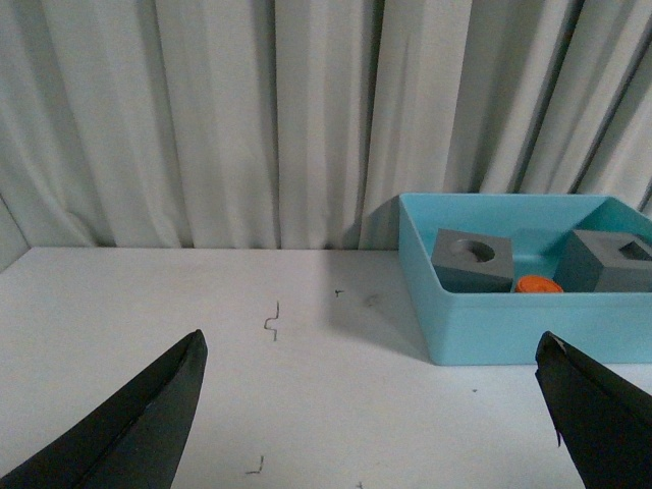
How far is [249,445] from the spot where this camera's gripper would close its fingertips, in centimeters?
30.6

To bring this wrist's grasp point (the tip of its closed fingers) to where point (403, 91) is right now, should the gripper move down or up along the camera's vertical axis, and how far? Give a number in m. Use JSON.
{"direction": "up", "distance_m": 0.211}

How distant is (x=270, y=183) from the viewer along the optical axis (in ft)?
1.88

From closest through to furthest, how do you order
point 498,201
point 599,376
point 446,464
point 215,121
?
1. point 599,376
2. point 446,464
3. point 215,121
4. point 498,201

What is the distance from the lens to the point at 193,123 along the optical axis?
1.681 ft

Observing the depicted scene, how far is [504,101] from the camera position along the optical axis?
51.5 centimetres

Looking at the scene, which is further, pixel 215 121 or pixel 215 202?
pixel 215 202

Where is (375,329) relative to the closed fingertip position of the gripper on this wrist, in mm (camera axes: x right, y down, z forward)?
(50, 72, 381)

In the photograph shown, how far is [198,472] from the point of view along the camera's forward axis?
1.101ft

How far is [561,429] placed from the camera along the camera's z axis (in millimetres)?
90

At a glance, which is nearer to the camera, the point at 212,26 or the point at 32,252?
the point at 212,26

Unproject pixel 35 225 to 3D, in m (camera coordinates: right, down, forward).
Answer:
(-0.439, -0.038, 0.608)

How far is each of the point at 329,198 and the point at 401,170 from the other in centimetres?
10.9

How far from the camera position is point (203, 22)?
1.466 ft

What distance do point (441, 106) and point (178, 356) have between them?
0.49 m

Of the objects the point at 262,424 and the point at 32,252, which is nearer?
the point at 262,424

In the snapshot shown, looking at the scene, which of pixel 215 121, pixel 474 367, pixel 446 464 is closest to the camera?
pixel 446 464

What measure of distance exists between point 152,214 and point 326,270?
26.5 centimetres

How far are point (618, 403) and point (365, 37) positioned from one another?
47.9cm

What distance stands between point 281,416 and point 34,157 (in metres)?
0.48

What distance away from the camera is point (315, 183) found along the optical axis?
56.2 centimetres

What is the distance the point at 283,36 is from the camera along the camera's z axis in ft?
1.49

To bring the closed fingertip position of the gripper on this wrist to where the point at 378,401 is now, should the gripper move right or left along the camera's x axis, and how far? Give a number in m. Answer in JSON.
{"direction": "right", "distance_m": 0.043}

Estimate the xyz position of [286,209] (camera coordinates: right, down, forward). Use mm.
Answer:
(-56, -59, 586)

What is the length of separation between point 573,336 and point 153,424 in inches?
17.27

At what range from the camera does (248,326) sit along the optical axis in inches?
19.17

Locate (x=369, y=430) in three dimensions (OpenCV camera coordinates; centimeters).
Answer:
(4.0, 16.5, 37.1)
